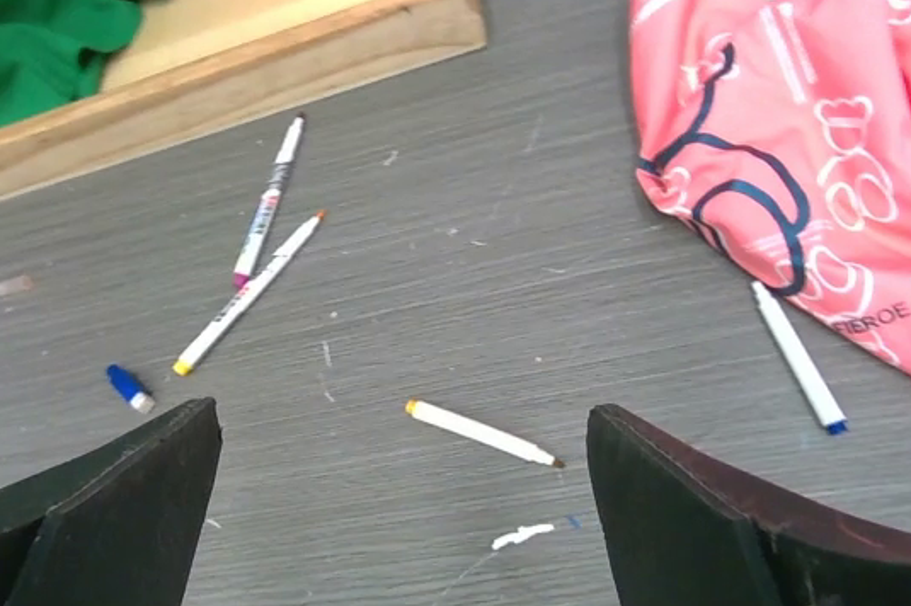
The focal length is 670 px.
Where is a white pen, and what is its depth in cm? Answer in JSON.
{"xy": [818, 395], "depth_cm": 31.3}
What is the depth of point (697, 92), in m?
0.347
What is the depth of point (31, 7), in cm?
50.2
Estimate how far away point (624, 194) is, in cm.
38.2
